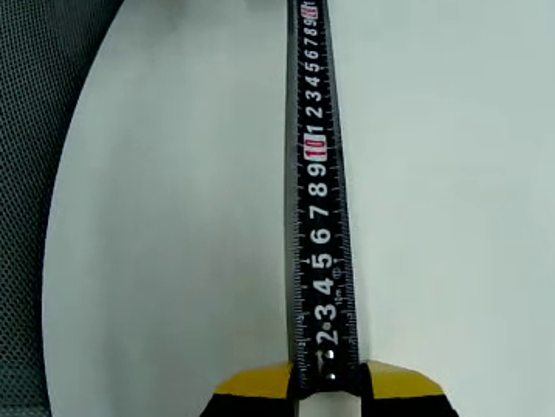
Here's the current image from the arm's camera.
### Tell me how far into the scene the point at (x=543, y=126) sits, measured from the camera. (Unit: centimeters)
about 13.9 centimetres

### Tell me how far into the scene the blade seen at (x=317, y=202) sits, measured from the camera. (Unit: centimeters)
about 13.2 centimetres

### Tell me how far into the scene the point at (x=217, y=67) sits, measured from the camera. (Unit: centimeters)
about 18.0 centimetres

### Tell me how far into the scene the point at (x=501, y=17) sits, measured from the camera. (Unit: centimeters)
about 16.9 centimetres

### Tell me how far into the scene the point at (x=175, y=143) sits, measured from the camera. (Unit: centimeters)
about 16.7 centimetres

